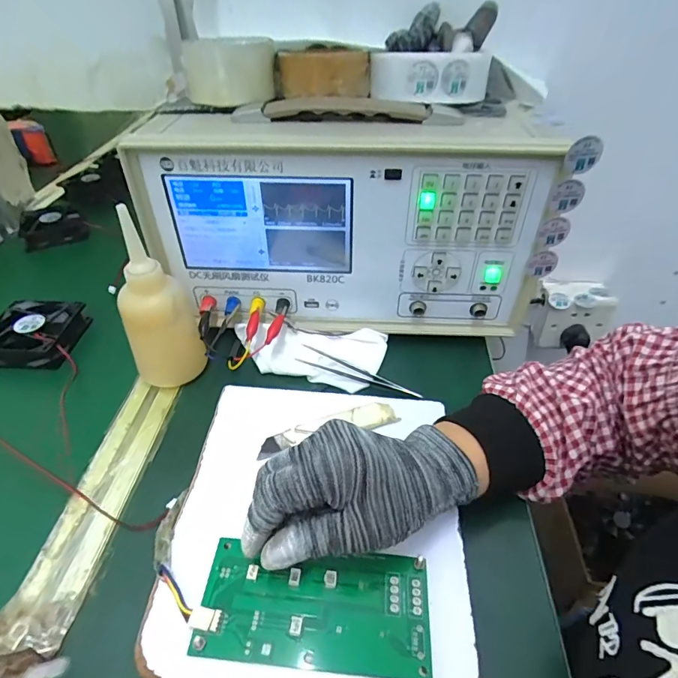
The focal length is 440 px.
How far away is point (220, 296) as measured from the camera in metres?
0.439

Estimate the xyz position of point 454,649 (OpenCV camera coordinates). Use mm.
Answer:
(66, 177, 251)

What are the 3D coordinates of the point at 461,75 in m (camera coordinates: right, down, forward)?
(0.103, -0.222, 0.370)

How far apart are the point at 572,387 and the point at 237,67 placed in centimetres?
37.7

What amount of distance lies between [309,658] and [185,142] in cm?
35.9

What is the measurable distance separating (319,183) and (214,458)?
23.4 centimetres

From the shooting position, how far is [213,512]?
305 mm

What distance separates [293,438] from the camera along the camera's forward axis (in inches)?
13.64

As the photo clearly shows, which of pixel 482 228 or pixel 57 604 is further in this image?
pixel 482 228

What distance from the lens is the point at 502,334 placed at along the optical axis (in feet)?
1.441

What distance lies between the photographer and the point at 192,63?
380 millimetres

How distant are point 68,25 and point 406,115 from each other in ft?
1.256

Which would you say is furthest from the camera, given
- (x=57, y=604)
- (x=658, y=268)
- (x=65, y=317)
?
(x=658, y=268)

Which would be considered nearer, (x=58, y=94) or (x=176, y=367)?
(x=176, y=367)

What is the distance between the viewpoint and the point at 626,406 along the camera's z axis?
1.040 ft

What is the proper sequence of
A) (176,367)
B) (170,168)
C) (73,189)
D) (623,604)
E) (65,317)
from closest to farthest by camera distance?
1. (623,604)
2. (170,168)
3. (176,367)
4. (65,317)
5. (73,189)

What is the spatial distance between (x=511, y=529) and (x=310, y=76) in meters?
0.400

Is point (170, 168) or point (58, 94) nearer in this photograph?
point (170, 168)

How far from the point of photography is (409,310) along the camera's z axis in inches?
17.11

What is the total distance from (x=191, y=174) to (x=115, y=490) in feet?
0.839

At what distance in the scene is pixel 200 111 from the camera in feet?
1.318

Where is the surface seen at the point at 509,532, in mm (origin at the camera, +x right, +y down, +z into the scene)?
(125, 142, 321)

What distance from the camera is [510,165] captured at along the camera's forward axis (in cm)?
33.6
